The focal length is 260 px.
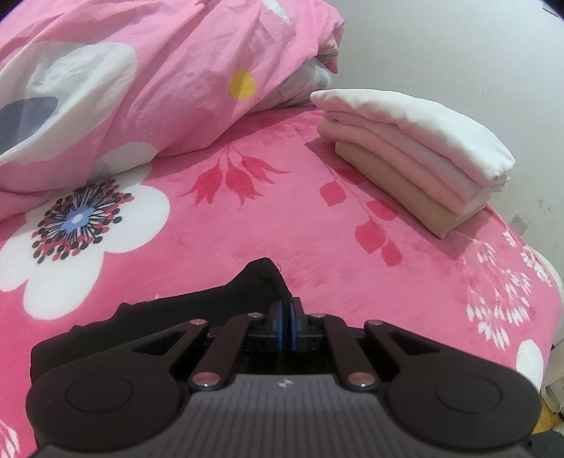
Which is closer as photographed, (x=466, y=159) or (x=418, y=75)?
(x=466, y=159)

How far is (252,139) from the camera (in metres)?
0.418

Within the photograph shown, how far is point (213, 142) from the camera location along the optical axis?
0.384 metres

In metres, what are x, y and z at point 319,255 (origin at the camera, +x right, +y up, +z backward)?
(0.036, -0.015, -0.260)

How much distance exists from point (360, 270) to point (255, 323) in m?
0.176

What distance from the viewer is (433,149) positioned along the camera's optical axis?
0.258 metres

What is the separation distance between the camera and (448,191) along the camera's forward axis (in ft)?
0.894

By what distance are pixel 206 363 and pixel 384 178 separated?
0.374 m

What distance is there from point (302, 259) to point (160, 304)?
5.48 inches

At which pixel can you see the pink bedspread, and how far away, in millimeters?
(246, 218), 283 millimeters

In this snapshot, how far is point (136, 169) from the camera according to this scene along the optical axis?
1.007ft

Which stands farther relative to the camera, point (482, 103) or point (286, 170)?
point (482, 103)

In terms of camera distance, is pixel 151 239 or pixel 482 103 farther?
pixel 482 103

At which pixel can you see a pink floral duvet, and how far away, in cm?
[148, 77], 22.3 cm

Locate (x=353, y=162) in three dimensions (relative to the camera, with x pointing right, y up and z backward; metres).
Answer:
(0.117, 0.131, -0.412)

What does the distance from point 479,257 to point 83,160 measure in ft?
1.716

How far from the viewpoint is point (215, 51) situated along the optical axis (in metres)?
0.277

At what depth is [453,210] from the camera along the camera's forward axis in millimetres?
284

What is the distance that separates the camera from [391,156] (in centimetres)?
33.1

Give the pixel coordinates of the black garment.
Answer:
[176,317]
